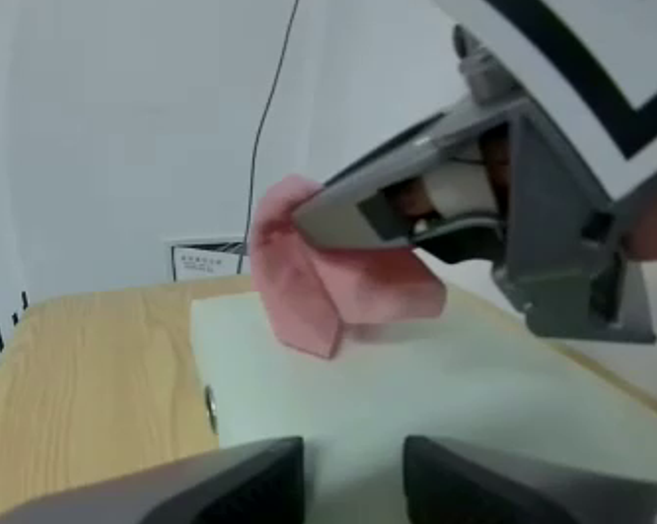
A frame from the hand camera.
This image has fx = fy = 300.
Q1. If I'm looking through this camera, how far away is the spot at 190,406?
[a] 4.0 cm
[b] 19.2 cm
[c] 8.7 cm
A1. [b] 19.2 cm

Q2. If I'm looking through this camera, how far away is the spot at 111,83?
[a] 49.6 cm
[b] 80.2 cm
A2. [a] 49.6 cm

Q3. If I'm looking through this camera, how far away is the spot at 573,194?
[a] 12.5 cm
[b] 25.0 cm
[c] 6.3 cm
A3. [c] 6.3 cm

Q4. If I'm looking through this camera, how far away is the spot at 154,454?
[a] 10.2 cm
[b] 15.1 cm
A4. [b] 15.1 cm

